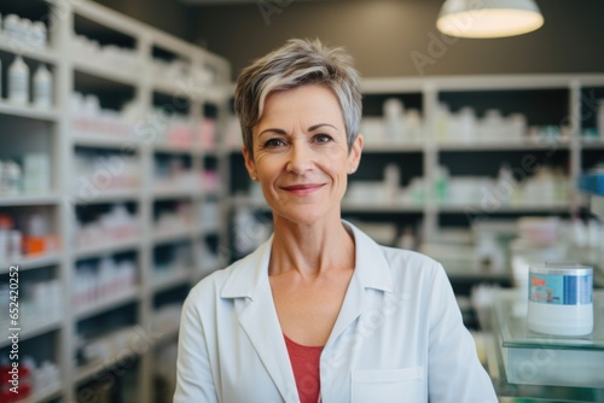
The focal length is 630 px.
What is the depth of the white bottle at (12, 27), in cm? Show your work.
Edges: (12, 13), (12, 37)
Actual size ~ 11.2 cm
Size in pixels = 37 - 13 = 24 px
Distance = focal length * actual size / size in pixels = 630 * 11.2 / 24 = 294.0 cm
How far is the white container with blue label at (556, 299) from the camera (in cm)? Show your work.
Edges: (560, 263), (560, 335)
Actual size ~ 16.0 cm
Size in pixels = 335 - 263 = 72 px
Distance = focal length * actual size / size in pixels = 630 * 16.0 / 72 = 140.0 cm
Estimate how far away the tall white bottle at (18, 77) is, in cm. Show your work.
Edges: (18, 55), (18, 105)
Actual size ~ 24.5 cm
Size in pixels = 105 - 55 = 50 px
Distance = focal length * actual size / size in pixels = 630 * 24.5 / 50 = 308.7 cm
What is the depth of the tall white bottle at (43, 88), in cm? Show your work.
Edges: (42, 63), (42, 108)
Actual size ~ 23.7 cm
Size in pixels = 108 - 63 = 45 px
Distance = focal length * actual size / size in pixels = 630 * 23.7 / 45 = 331.8 cm
